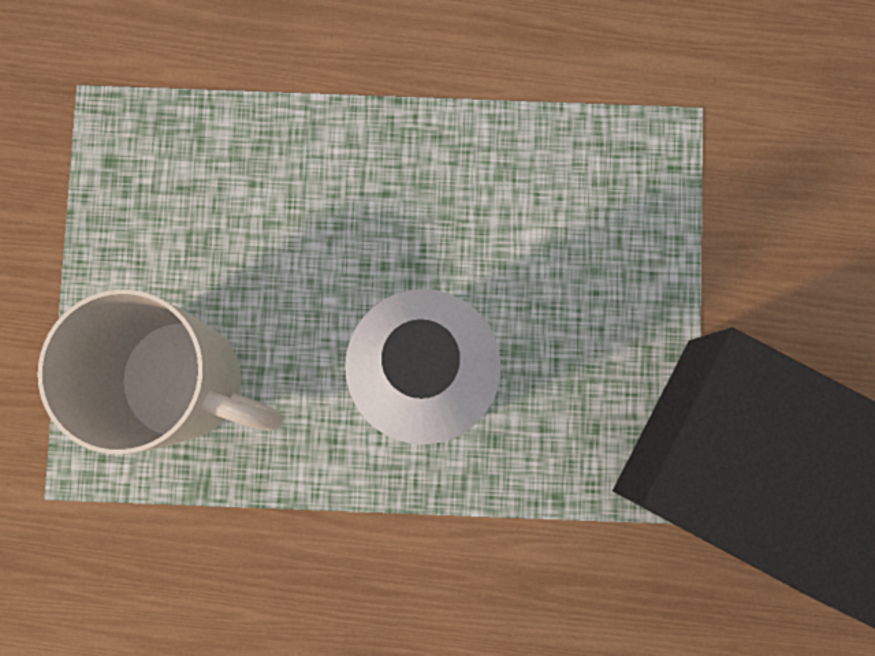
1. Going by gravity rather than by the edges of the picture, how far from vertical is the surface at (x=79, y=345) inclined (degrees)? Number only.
2
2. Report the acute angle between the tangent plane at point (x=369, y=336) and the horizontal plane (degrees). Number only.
59
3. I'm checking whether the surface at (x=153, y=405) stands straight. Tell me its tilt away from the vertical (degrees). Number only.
90
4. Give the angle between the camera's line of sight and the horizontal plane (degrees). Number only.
84
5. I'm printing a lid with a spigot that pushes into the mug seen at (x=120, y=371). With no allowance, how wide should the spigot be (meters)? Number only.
0.07
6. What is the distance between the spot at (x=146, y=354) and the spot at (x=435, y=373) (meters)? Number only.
0.24
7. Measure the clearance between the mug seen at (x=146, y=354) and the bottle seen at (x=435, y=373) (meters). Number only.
0.04
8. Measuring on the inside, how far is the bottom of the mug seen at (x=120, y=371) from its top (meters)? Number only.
0.10
